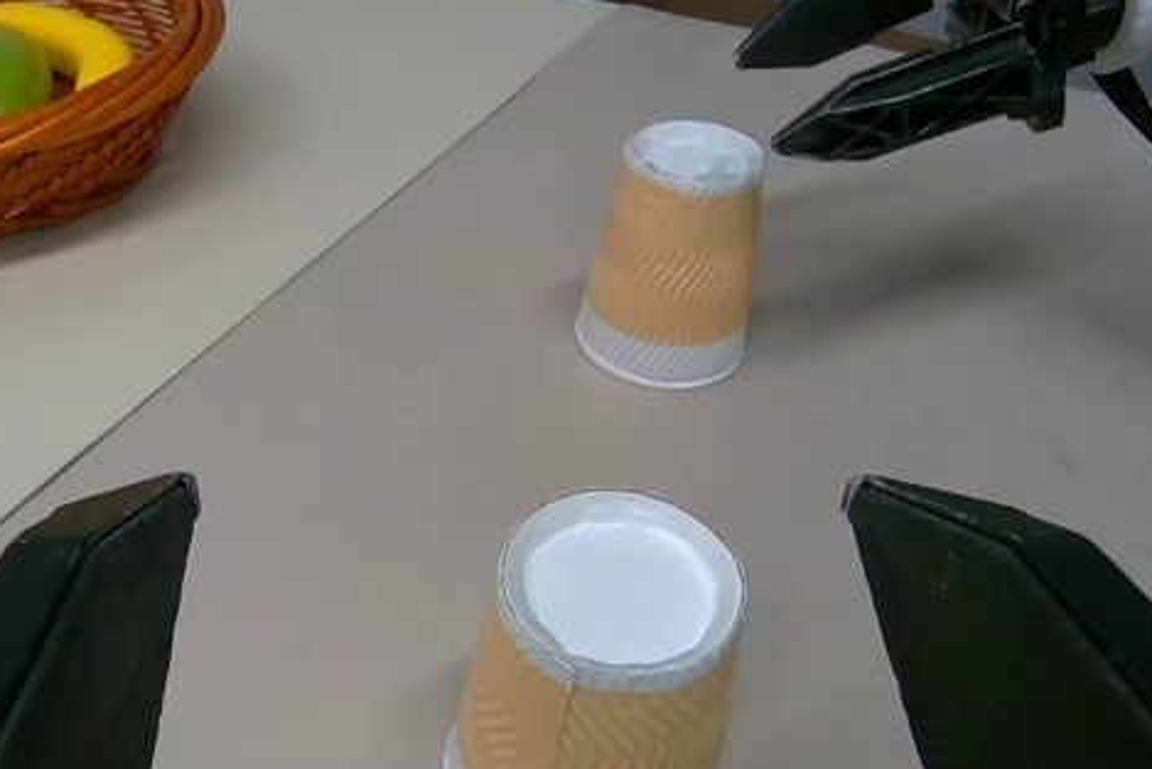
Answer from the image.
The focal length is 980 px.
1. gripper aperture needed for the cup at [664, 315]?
5.5 cm
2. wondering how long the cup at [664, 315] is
9.9 cm
